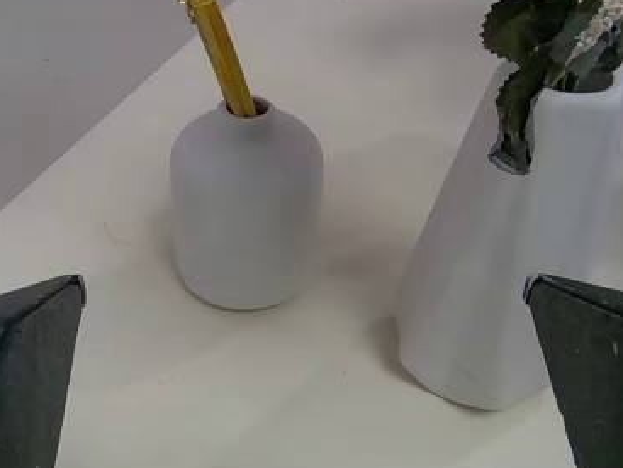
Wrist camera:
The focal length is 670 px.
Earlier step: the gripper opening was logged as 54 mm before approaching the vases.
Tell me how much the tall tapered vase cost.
I can't tell what the vase cost from this photo.
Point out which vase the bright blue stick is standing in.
The stick isn't blue; it is a yellow-gold one standing in the shorter rounded vase.
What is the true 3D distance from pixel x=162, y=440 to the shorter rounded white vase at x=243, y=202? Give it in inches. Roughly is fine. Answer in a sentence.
Between pixel x=162, y=440 and the shorter rounded white vase at x=243, y=202, the distance is 4 inches.
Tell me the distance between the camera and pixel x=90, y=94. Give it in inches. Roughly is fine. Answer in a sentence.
The distance from the camera to pixel x=90, y=94 comes out to 17 inches.
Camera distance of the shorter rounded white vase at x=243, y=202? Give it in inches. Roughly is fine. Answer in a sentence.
The camera is separated from the shorter rounded white vase at x=243, y=202 by 10 inches.
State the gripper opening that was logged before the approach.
The logged gripper opening was 54 mm.
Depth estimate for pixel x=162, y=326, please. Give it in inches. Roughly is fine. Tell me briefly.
Pixel x=162, y=326 appears at a camera distance of 11 inches.
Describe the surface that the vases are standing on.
A plain off-white surface
